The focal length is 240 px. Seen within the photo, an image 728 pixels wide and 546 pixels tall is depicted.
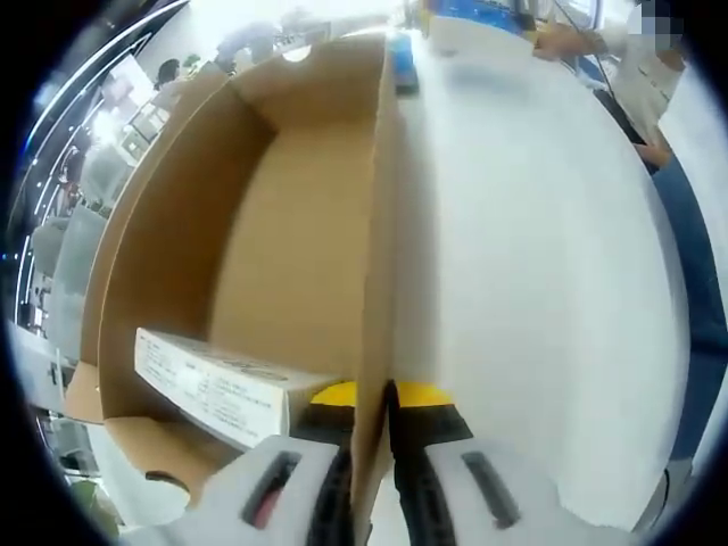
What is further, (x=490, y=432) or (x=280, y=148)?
(x=280, y=148)

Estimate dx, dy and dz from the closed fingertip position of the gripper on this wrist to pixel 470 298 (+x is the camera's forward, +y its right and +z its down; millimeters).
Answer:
(12, 59, -38)

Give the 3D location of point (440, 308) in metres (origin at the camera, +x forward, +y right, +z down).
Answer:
(0.137, 0.038, 0.019)

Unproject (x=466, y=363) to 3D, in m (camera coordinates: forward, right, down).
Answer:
(0.124, 0.052, 0.049)

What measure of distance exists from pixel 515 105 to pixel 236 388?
338 millimetres

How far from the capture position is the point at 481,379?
120 millimetres

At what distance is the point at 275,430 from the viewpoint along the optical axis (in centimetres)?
6.2

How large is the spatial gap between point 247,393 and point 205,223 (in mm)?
153

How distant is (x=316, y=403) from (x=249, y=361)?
0.065 meters

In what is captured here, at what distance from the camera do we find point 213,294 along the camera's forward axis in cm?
16.1

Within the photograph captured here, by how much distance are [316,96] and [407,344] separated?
0.715 ft

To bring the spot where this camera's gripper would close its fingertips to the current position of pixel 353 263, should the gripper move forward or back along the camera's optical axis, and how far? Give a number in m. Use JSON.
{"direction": "forward", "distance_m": 0.027}

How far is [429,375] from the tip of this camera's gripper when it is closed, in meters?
0.033

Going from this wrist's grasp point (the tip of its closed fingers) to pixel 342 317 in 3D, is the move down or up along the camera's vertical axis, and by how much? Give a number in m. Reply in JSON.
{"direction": "up", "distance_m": 0.026}

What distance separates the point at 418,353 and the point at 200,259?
173mm

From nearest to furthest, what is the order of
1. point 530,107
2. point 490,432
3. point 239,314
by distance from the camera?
point 490,432 → point 239,314 → point 530,107

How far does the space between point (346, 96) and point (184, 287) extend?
0.207 m

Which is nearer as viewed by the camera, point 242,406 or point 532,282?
point 242,406

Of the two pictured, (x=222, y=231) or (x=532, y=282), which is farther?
(x=222, y=231)

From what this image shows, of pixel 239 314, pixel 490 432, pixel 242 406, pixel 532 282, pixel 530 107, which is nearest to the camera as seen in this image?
pixel 242 406

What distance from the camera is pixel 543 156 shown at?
0.159 m

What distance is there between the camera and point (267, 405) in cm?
6.5

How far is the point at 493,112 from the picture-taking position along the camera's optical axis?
0.186 meters

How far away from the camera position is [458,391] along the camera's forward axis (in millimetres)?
120

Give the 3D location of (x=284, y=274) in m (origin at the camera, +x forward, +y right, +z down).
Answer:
(0.157, -0.062, -0.002)

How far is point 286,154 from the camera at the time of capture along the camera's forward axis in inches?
7.72

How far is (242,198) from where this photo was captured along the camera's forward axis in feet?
0.612
